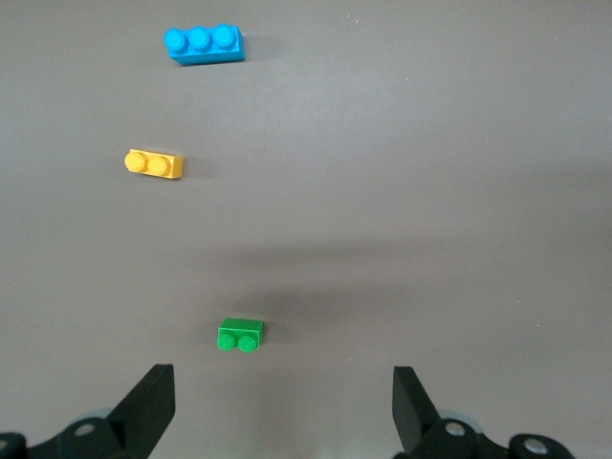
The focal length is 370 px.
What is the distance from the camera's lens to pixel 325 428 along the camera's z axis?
2.054ft

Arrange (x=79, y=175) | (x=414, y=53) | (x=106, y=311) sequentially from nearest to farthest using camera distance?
(x=414, y=53) → (x=79, y=175) → (x=106, y=311)

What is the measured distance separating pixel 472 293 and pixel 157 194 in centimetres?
50.7

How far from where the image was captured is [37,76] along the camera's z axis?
52.7 centimetres

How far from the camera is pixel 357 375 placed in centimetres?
60.6

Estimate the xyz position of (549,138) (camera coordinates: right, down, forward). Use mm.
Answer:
(346, -138, 529)

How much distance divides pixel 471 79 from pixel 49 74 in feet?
1.97

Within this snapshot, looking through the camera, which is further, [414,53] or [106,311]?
[106,311]

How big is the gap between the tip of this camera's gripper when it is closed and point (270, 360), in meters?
0.47

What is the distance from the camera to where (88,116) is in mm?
537

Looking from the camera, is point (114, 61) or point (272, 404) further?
point (272, 404)

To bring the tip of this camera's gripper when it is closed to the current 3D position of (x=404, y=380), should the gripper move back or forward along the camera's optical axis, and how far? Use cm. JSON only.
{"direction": "back", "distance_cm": 2.9}

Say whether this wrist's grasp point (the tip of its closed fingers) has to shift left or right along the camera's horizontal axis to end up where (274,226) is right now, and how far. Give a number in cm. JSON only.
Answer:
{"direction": "left", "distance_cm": 4.1}

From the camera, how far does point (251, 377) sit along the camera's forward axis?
61.1 centimetres

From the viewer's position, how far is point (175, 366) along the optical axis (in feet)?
2.00

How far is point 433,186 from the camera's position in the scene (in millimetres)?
546

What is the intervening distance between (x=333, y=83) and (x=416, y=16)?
0.469ft

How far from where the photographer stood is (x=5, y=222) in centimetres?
56.7

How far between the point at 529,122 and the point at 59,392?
85.8 centimetres

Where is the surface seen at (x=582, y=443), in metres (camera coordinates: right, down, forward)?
(0.460, 0.352, 0.620)

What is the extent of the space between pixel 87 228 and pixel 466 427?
606mm

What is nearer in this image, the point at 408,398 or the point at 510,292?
the point at 408,398

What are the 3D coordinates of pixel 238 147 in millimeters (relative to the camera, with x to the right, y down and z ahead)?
(-103, -126, 542)

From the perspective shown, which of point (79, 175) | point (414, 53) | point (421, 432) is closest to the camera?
point (421, 432)

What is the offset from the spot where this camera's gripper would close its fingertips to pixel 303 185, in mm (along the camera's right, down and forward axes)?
(2, -133, 386)

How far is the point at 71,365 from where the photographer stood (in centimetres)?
61.3

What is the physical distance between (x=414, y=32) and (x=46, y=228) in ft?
2.02
